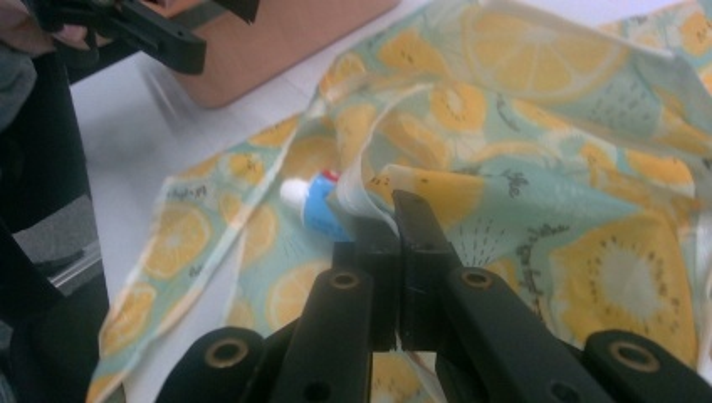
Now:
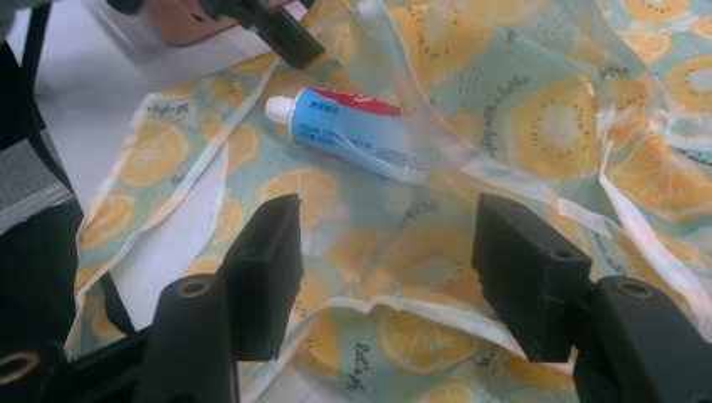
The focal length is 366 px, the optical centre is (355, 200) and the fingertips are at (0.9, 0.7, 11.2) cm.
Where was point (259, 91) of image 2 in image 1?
[278, 166]
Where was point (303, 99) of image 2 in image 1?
[315, 188]
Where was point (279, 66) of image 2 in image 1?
[297, 137]
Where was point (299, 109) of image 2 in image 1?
[312, 200]
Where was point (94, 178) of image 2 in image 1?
[124, 265]
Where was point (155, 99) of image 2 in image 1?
[174, 184]
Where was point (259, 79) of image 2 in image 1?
[278, 152]
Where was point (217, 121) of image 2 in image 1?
[237, 201]
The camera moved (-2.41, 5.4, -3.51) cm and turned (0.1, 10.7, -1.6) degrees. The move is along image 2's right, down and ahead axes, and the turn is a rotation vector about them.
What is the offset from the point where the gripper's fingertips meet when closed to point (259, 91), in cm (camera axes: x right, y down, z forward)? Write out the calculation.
Same point in image 1: (278, 166)
Lens distortion: small
Corrected for the turn = (278, 166) rotated by (-0.1, -10.7, 1.6) degrees = (204, 161)
Disparity in y = 161 − 91 = 70 px
Pixels from centre = 161 − 200 = -39 px
Depth = (focal length × move down − pixels from centre × move ahead) ÷ disparity = (366 × 5.4 − (-39) × (-3.51)) ÷ 70 = (1976.4 − 136.89) ÷ 70 = 1839.51 ÷ 70 = 26.3 cm
Right of the camera = (x − centre x) × depth ÷ focal length = (259 − 355) × 26.3 ÷ 366 = -6.9 cm
Down from the camera = (y − centre y) × depth ÷ focal length = (91 − 200) × 26.3 ÷ 366 = -7.8 cm
From the fingertips = (right, down, depth) − fingertips = (-6.9, -7.8, 26.3) − (0.9, 0.7, 11.2) = (-7.8, -8.5, 15.1) cm
Between the fingers? no
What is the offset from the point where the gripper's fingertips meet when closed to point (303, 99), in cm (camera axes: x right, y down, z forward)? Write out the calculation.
Same point in image 1: (315, 188)
Lens distortion: small
Corrected for the turn = (315, 188) rotated by (-0.1, -10.7, 1.6) degrees = (244, 186)
Disparity in y = 186 − 99 = 87 px
Pixels from centre = 186 − 200 = -14 px
Depth = (focal length × move down − pixels from centre × move ahead) ÷ disparity = (366 × 5.4 − (-14) × (-3.51)) ÷ 87 = (1976.4 − 49.14) ÷ 87 = 1927.26 ÷ 87 = 22.2 cm
Right of the camera = (x − centre x) × depth ÷ focal length = (303 − 355) × 22.2 ÷ 366 = -3.2 cm
Down from the camera = (y − centre y) × depth ÷ focal length = (99 − 200) × 22.2 ÷ 366 = -6.1 cm
From the fingertips = (right, down, depth) − fingertips = (-3.2, -6.1, 22.2) − (0.9, 0.7, 11.2) = (-4.1, -6.8, 11.0) cm
Between the fingers? no
